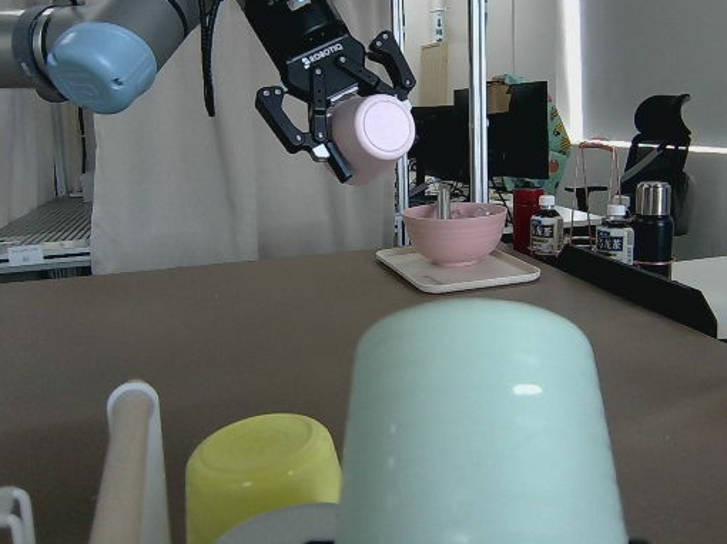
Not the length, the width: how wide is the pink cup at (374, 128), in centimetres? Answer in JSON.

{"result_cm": 6.8}

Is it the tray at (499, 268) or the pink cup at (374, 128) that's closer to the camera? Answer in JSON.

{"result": "pink cup"}

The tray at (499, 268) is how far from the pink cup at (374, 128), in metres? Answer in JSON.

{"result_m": 0.654}

